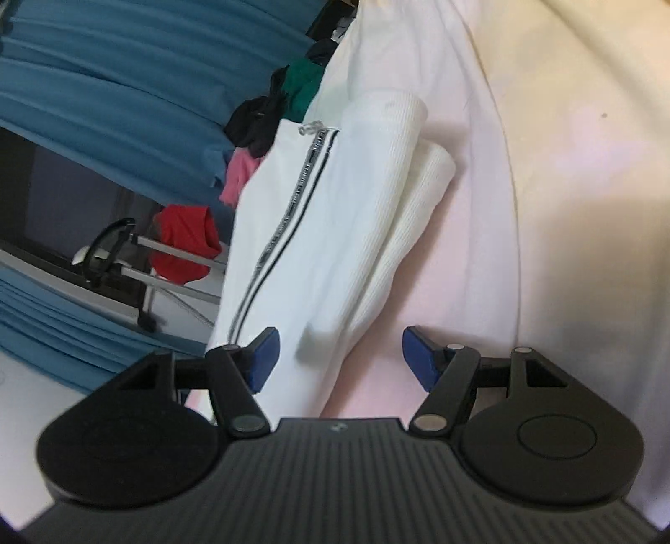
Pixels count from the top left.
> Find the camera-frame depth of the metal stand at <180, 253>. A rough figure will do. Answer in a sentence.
Its depth is about 1121 mm.
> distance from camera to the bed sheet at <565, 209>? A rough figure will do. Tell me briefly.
About 94 mm.
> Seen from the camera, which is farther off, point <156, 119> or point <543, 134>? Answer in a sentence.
That would be point <156, 119>.
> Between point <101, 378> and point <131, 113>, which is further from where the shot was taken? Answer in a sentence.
I think point <101, 378>.
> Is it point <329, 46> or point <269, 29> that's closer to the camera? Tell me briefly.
point <329, 46>
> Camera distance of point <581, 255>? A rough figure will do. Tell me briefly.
Estimated at 87 mm.
